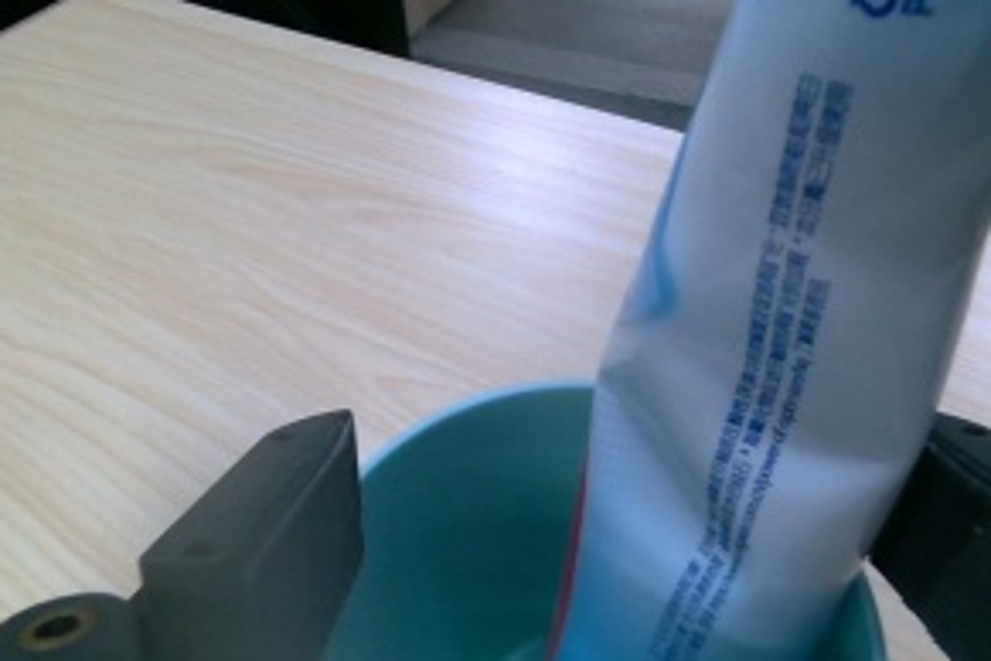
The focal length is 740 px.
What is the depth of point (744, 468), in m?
0.078
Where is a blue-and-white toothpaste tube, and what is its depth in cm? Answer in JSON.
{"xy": [771, 379], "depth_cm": 7.3}
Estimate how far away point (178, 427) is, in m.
0.264
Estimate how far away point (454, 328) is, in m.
0.279
